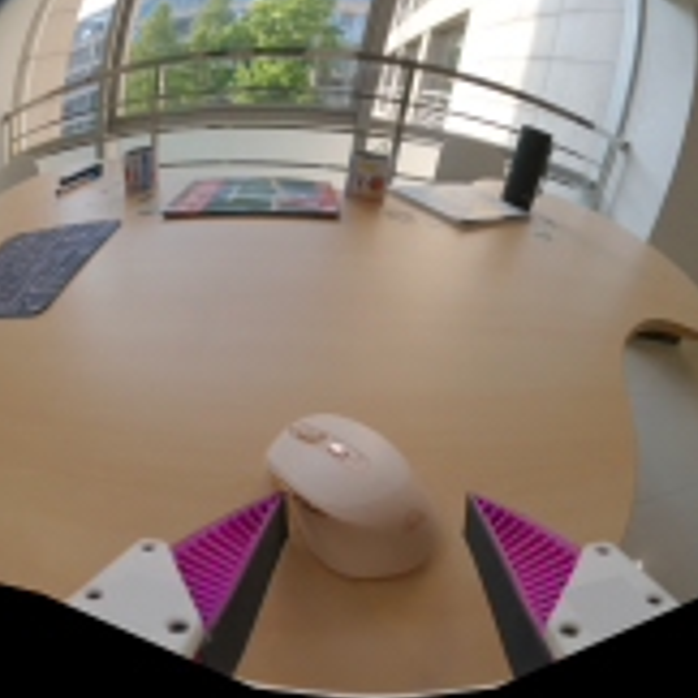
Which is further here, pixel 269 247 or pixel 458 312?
pixel 269 247

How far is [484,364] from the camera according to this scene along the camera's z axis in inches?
12.57

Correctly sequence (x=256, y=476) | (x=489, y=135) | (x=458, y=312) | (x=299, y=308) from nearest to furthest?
(x=256, y=476) < (x=299, y=308) < (x=458, y=312) < (x=489, y=135)

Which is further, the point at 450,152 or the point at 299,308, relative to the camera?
the point at 450,152

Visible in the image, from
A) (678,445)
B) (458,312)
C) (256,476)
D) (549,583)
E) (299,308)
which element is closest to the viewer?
(549,583)

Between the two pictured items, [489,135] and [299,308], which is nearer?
[299,308]

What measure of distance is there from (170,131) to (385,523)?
7.044 feet

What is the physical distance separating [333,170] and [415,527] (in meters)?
1.982

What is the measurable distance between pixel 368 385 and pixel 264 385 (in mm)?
77

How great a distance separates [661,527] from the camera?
951 millimetres

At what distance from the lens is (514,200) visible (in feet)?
2.557

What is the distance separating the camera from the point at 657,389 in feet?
5.230

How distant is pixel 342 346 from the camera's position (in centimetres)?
31.4

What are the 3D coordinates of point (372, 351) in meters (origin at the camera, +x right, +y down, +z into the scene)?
(0.020, 0.002, 0.315)

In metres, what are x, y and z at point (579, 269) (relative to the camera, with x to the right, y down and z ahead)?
(0.400, -0.144, 0.562)

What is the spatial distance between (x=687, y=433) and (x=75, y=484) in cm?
234.5

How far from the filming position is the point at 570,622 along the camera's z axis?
0.189 ft

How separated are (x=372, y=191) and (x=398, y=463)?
529 mm

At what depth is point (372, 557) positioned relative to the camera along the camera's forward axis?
0.165m

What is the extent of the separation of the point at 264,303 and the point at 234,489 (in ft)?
0.627

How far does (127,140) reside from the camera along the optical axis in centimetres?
162.5

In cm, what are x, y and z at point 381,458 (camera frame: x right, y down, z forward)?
(1.6, 5.6, 18.7)

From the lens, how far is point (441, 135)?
67.67 inches
